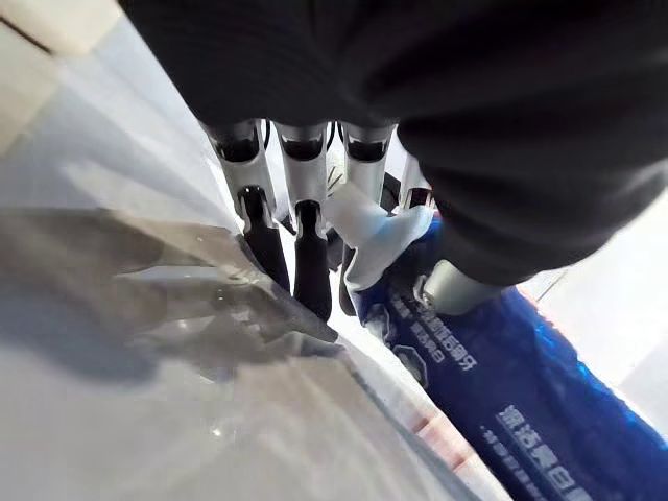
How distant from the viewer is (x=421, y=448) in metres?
0.113

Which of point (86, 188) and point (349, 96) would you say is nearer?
point (349, 96)

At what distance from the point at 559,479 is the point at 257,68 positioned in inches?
4.31

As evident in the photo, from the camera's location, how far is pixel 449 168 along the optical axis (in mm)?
61

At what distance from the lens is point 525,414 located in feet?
0.239

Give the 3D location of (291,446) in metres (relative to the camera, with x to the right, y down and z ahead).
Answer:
(-0.013, 0.047, 0.080)

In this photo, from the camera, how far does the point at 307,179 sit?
0.373 ft

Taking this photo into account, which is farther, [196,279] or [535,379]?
[196,279]

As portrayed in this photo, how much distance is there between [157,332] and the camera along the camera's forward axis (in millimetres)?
77

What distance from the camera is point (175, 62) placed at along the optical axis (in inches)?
2.56

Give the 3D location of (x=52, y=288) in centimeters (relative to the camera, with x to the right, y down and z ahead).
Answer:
(-6.8, 0.6, 7.4)

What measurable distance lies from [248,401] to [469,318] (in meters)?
0.062

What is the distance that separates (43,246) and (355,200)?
3.51 inches

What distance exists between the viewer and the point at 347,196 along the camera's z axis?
113mm

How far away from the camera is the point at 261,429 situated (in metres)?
0.078

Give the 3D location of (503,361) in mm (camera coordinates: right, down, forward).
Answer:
(38, 24, 75)

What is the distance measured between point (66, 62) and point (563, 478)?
0.330 m

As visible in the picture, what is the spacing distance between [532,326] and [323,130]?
3.36 inches

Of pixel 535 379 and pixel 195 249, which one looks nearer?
pixel 535 379

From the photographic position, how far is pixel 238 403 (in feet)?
0.265

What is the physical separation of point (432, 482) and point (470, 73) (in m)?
0.108
